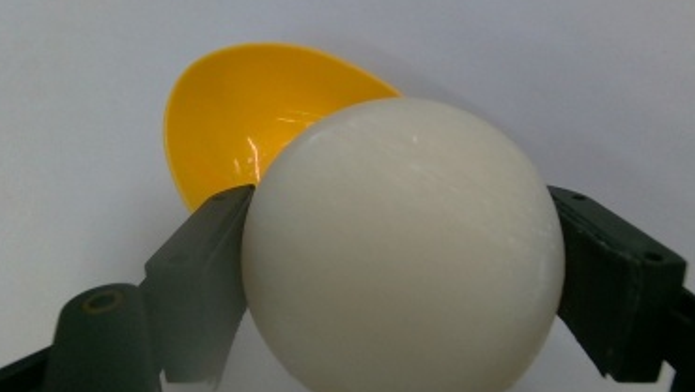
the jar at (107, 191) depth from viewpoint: jar not found
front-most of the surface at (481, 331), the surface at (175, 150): the surface at (481, 331)
